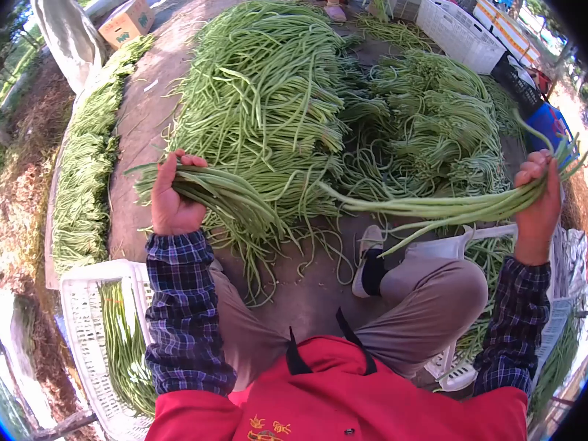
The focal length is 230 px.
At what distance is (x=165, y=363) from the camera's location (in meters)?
0.225

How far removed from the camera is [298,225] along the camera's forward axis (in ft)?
2.432

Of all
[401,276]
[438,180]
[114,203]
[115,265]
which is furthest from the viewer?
[114,203]

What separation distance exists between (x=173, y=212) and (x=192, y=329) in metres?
0.150

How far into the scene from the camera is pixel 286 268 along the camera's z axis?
0.736 metres

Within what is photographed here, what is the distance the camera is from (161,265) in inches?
9.56

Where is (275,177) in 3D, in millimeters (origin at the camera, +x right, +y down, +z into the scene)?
(-51, -120, 627)

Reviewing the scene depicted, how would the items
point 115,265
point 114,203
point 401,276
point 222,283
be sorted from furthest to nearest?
1. point 114,203
2. point 115,265
3. point 401,276
4. point 222,283

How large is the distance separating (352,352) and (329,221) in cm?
47.0

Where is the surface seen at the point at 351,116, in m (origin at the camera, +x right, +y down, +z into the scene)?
(0.230, -0.406, 0.803)

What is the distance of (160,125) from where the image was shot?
92.2 cm

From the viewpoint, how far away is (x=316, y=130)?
61.7 cm

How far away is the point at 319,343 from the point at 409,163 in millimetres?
739

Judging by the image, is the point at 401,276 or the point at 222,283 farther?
the point at 401,276

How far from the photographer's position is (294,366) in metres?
0.334

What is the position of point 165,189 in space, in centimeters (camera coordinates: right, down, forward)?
(-16.1, -4.0, 25.0)

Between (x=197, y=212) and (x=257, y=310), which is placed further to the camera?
(x=257, y=310)

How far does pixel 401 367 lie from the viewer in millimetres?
346

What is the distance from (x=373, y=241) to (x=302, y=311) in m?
0.327

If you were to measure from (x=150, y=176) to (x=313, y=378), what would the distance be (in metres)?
0.390

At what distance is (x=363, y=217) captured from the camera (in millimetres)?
777

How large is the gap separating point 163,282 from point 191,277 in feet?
0.124

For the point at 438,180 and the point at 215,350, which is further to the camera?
the point at 438,180
